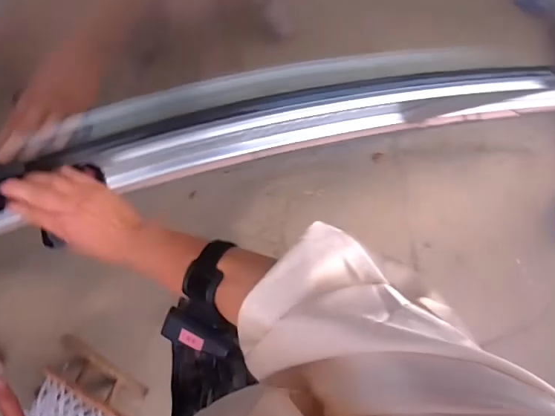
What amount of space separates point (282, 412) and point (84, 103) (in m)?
0.349

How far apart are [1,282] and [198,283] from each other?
98.5cm

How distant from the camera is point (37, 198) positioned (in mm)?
403

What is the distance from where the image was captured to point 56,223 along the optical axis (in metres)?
0.408

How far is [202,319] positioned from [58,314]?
97.2cm

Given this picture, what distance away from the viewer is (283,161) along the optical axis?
133.5 centimetres

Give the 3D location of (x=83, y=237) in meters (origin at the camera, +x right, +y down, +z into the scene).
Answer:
(-0.183, 0.024, 0.407)

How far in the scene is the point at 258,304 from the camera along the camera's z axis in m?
0.327

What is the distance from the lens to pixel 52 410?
0.975m

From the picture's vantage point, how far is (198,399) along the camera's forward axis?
55.2 cm

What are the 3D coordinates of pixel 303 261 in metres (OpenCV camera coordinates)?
(0.019, 0.038, 0.330)

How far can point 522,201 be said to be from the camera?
1485mm

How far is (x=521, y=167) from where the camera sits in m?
1.457

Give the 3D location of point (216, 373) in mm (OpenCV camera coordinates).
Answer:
(-87, 228, 604)

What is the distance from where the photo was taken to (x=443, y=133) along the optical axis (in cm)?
140.4
